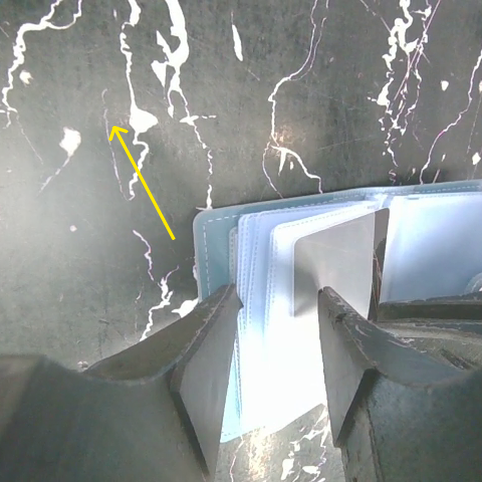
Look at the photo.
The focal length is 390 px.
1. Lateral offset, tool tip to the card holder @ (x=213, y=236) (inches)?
0.9 inches to the left
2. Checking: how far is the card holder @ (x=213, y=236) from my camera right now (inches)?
roughly 5.5 inches
